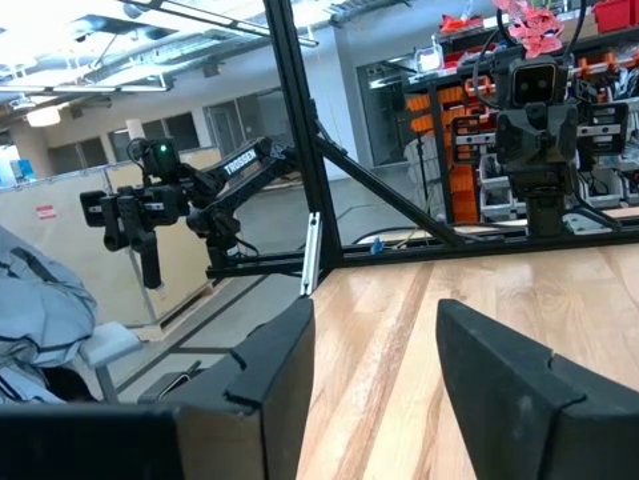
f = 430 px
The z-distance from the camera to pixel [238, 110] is 478.2 centimetres.
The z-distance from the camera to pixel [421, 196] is 279.9 centimetres.
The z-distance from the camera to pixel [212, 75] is 471.8 centimetres.
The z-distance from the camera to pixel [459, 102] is 239.3 centimetres.
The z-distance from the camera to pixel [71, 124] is 472.8 centimetres.
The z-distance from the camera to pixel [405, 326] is 51.3 centimetres.
